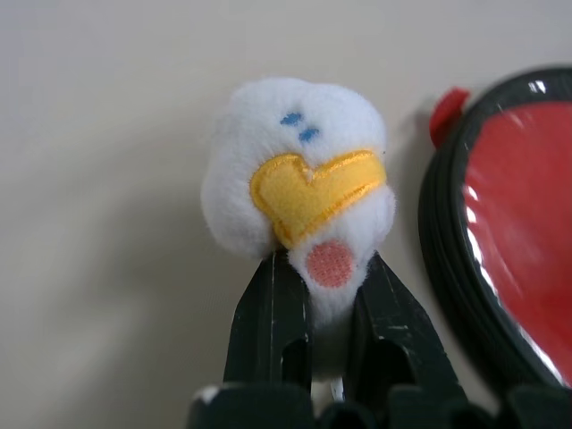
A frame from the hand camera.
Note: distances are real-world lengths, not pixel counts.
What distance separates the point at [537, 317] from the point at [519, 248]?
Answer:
2.6 centimetres
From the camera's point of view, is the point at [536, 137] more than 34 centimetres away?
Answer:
no
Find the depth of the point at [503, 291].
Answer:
12.7 centimetres
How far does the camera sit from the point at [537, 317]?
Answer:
12.5 centimetres
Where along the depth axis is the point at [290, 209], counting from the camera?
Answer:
7.1 centimetres
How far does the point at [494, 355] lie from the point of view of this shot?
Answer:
11.9 centimetres
